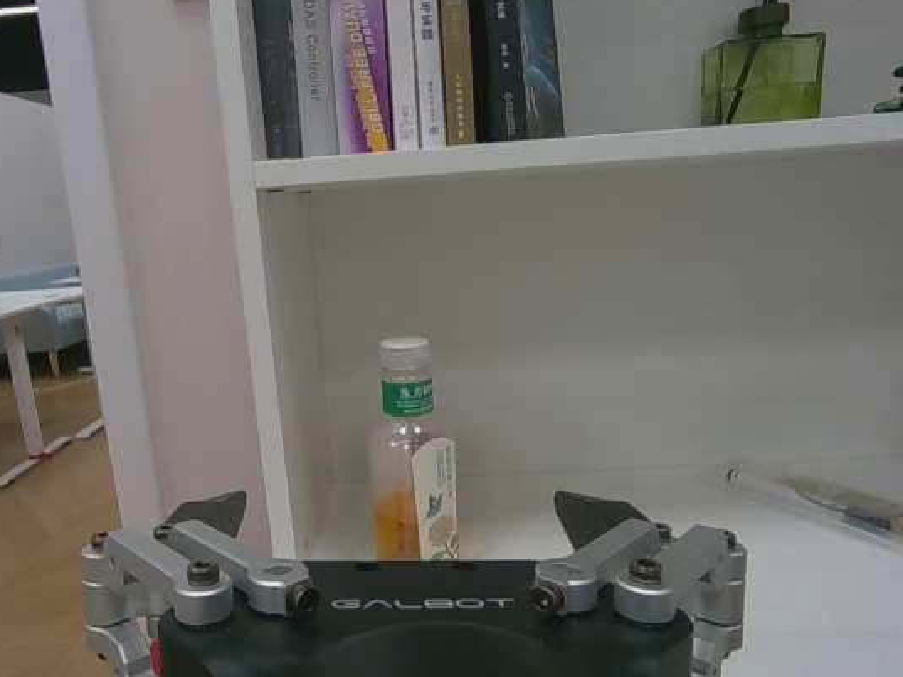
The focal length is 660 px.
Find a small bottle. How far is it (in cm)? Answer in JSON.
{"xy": [411, 461], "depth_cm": 51.2}
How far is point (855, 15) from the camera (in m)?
0.624
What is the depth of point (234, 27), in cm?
43.8
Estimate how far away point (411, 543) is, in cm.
52.9
